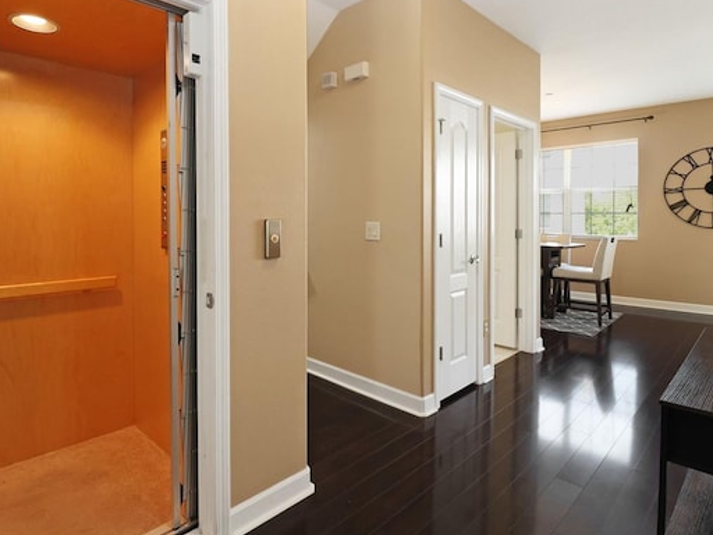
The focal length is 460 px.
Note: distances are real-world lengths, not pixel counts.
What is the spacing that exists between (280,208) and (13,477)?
1893 mm

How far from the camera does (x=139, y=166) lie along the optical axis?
2.57 m

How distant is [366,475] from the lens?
2205mm

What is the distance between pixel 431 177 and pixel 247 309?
63.3 inches

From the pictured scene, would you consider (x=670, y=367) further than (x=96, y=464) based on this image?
Yes

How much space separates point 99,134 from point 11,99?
1.38ft

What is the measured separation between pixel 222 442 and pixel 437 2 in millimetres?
2820

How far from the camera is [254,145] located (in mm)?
1748

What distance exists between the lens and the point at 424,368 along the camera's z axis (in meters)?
2.92

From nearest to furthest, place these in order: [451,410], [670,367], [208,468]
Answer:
[208,468] < [451,410] < [670,367]

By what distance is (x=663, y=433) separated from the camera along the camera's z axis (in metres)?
1.52

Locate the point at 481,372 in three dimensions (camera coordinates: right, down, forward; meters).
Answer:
(0.93, 0.78, 3.47)

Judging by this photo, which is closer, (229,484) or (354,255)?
(229,484)

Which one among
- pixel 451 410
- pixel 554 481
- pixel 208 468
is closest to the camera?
pixel 208 468

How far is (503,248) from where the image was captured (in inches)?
168

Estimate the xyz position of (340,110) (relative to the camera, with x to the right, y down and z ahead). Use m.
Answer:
(-0.12, -1.15, 3.30)

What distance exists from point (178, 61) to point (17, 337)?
1.69 m

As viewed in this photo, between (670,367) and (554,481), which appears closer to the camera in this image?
(554,481)

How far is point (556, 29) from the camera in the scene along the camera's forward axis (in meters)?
3.66

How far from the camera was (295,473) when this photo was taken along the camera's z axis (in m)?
2.00

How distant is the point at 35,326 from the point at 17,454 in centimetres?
66

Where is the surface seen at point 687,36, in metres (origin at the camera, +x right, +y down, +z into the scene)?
(2.77, -1.94, 3.90)

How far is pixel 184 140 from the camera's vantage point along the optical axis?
65.1 inches
